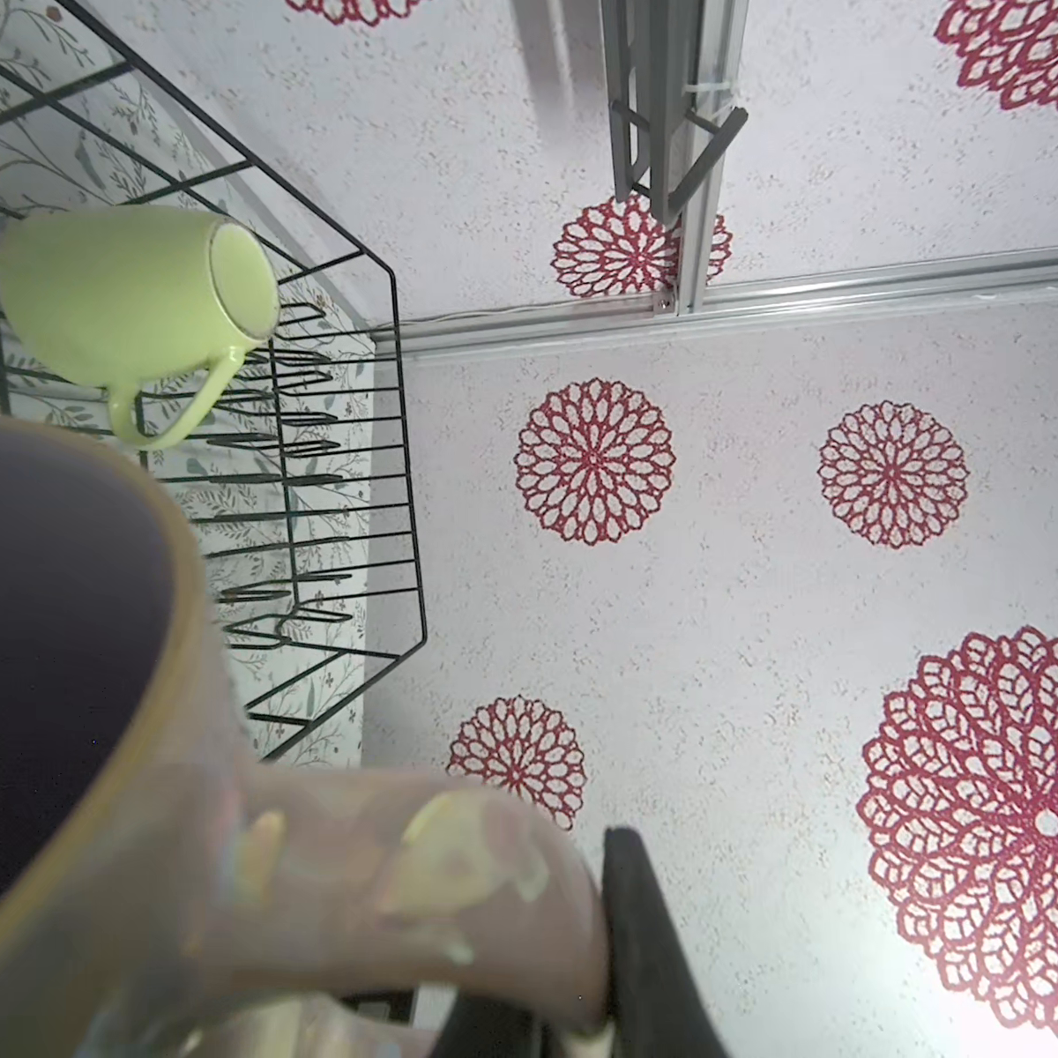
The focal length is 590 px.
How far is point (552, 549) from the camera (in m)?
0.755
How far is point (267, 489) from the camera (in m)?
0.533
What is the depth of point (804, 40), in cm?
44.8
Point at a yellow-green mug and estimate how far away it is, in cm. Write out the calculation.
Location: (137, 292)
Edge pixels: (58, 374), (214, 213)
Size in pixels = √((214 − 58)² + (374 − 213)²) = 224 px
Actual size ≈ 11.6 cm
Distance = focal length × actual size ÷ size in pixels = 590 × 11.6 ÷ 224 = 30.6 cm
